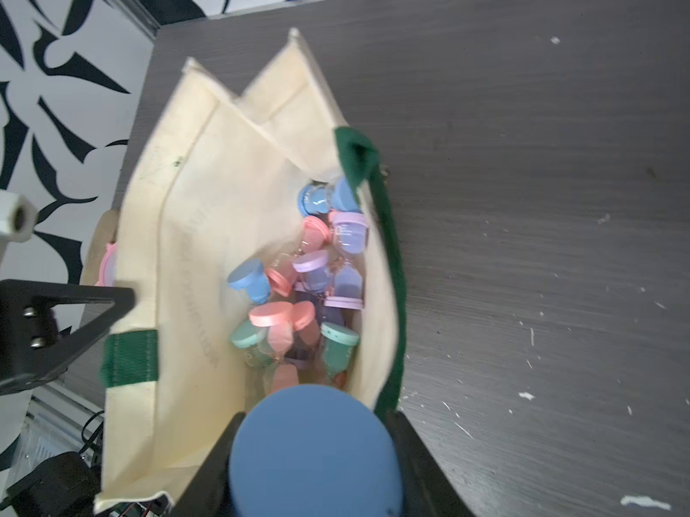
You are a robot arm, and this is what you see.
Which sits closer to the camera, pixel [205, 284] or the blue hourglass located at [312, 470], in this frame?
=> the blue hourglass located at [312, 470]
Based on this photo, what's the distance between pixel [600, 332] and the blue hourglass located at [312, 470]?
=> approximately 35.3 centimeters
For pixel [581, 179] and pixel [373, 66], whose distance to the camera is larger?
=> pixel [373, 66]
How far off is pixel [308, 465] from whoever took this picture?
=> approximately 6.8 centimeters
For pixel [211, 137] and pixel [39, 351], which is farther from the camera?
=> pixel [211, 137]
What's the distance from my viewpoint to pixel [600, 332]?
=> approximately 30.5 centimeters
